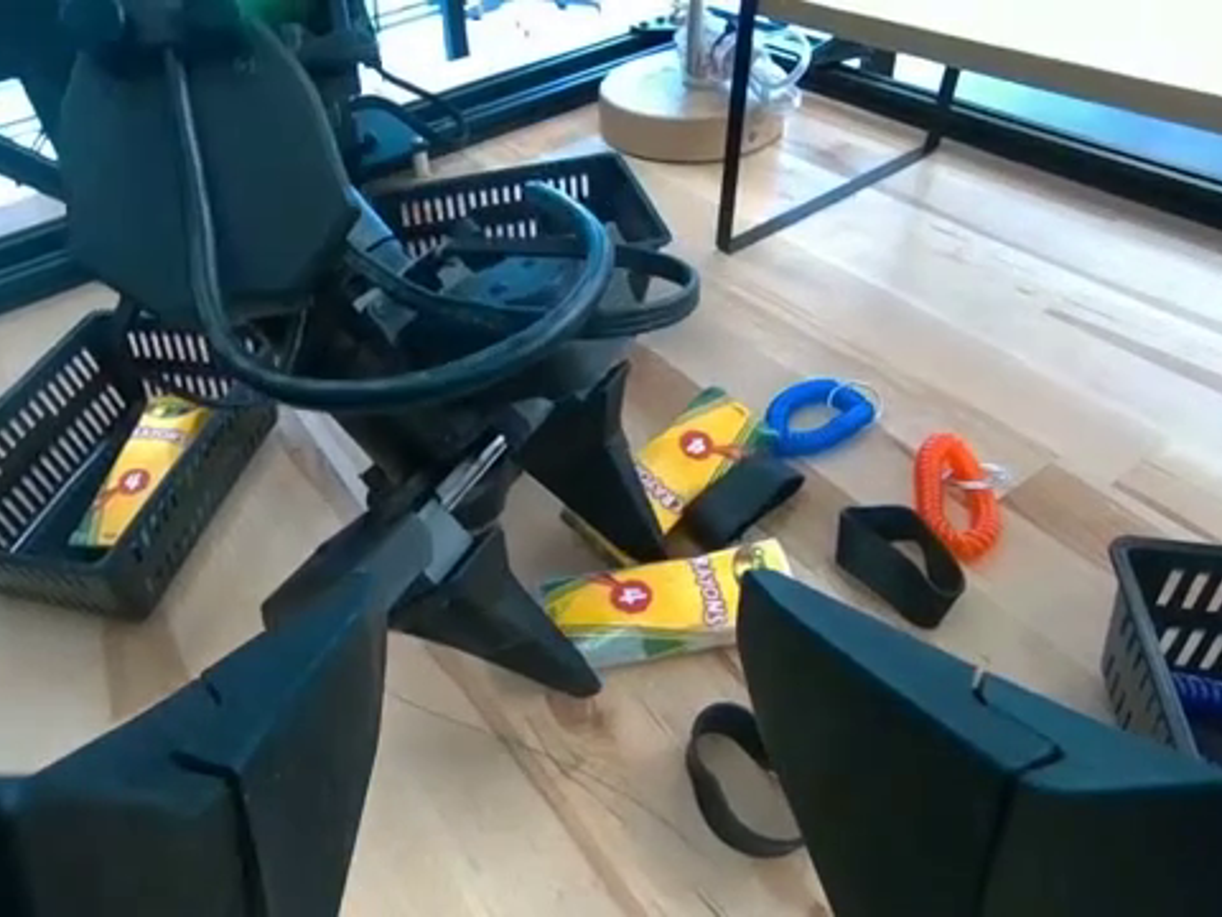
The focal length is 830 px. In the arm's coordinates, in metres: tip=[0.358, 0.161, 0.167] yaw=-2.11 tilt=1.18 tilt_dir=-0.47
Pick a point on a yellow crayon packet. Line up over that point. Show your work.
Yellow crayon packet: at (655, 610)
Where the gripper would land: below the image
Offset right in the image ≈ 0.021 m
Offset up in the image ≈ 0.114 m
Image right, in the arm's axes = (cos(yaw), sin(yaw)) = (cos(-2.11), sin(-2.11)) = (-0.513, -0.858)
Image up, in the arm's axes = (-sin(yaw), cos(yaw)) = (0.858, -0.513)
Move = offset right × image right + offset up × image up = 0.021 × (-0.513, -0.858) + 0.114 × (0.858, -0.513) = (0.087, -0.077) m
Target = tip + move = (0.358, 0.161) + (0.087, -0.077) = (0.445, 0.084) m
Length of the move = √(0.087² + (-0.077)²) = 0.116 m
Lined up already (within 0.02 m)? 0.116 ≥ 0.02, so no
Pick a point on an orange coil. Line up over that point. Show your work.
Orange coil: at (945, 457)
Where the gripper would land: below the image
Offset right in the image ≈ 0.154 m
Offset up in the image ≈ 0.192 m
Image right, in the arm's axes = (cos(yaw), sin(yaw)) = (cos(-2.11), sin(-2.11)) = (-0.513, -0.858)
Image up, in the arm's axes = (-sin(yaw), cos(yaw)) = (0.858, -0.513)
Move = offset right × image right + offset up × image up = 0.154 × (-0.513, -0.858) + 0.192 × (0.858, -0.513) = (0.086, -0.231) m
Target = tip + move = (0.358, 0.161) + (0.086, -0.231) = (0.444, -0.070) m
Length of the move = √(0.086² + (-0.231)²) = 0.246 m
Lined up already (within 0.02 m)? 0.246 ≥ 0.02, so no
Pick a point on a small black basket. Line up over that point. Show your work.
Small black basket: at (418, 207)
Where the gripper would land: below the image
Offset right in the image ≈ -0.083 m
Offset up in the image ≈ 0.400 m
Image right, in the arm's axes = (cos(yaw), sin(yaw)) = (cos(-2.11), sin(-2.11)) = (-0.513, -0.858)
Image up, in the arm's axes = (-sin(yaw), cos(yaw)) = (0.858, -0.513)
Move = offset right × image right + offset up × image up = -0.083 × (-0.513, -0.858) + 0.400 × (0.858, -0.513) = (0.386, -0.134) m
Target = tip + move = (0.358, 0.161) + (0.386, -0.134) = (0.744, 0.027) m
Length of the move = √(0.386² + (-0.134)²) = 0.409 m
Lined up already (within 0.02 m)? 0.409 ≥ 0.02, so no
